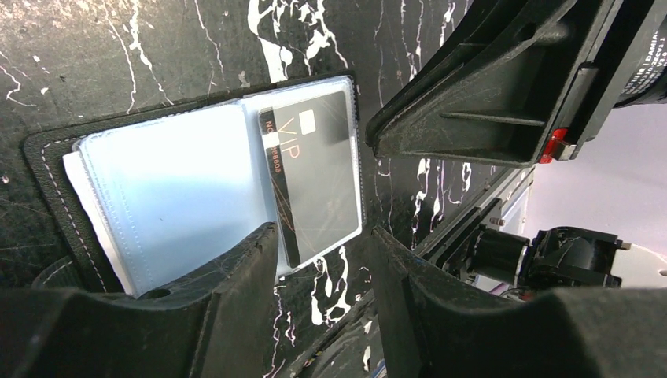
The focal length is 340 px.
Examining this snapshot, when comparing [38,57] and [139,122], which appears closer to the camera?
[38,57]

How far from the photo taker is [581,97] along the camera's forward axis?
0.512 feet

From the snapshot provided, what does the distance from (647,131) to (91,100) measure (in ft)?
2.253

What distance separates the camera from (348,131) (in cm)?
18.9

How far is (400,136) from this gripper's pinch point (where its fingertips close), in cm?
6.0

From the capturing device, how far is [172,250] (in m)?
0.135

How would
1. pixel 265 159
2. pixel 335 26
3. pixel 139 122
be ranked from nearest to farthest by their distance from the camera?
pixel 139 122 < pixel 265 159 < pixel 335 26

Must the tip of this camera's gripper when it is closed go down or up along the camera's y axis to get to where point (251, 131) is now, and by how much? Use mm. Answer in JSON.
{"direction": "up", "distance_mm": 44}

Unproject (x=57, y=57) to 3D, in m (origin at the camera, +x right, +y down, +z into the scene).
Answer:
(-0.084, -0.042, 0.105)

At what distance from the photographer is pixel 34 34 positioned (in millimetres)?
100

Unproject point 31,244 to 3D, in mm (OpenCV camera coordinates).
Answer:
(-96, 17, 109)

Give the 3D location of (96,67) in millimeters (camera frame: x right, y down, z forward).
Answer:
(-77, -42, 113)

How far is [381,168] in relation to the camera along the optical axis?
0.254m

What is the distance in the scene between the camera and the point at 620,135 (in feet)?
1.731

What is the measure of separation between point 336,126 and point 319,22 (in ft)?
0.185

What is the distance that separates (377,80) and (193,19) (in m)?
0.130

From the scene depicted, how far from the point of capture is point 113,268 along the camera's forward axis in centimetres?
12.1

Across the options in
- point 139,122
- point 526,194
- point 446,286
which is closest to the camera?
point 446,286

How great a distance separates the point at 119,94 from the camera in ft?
0.390

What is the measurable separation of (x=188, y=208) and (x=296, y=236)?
62 millimetres

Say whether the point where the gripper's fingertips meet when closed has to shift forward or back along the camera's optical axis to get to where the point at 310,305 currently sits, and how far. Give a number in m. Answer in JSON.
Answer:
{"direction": "forward", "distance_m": 0.075}

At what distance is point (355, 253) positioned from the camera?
0.825 ft

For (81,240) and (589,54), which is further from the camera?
(589,54)

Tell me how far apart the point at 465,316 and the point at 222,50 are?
0.140 meters

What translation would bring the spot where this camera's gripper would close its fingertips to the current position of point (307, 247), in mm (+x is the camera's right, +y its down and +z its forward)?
(-9, 13, 39)

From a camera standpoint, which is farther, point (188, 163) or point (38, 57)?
point (188, 163)

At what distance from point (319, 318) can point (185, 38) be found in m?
0.187
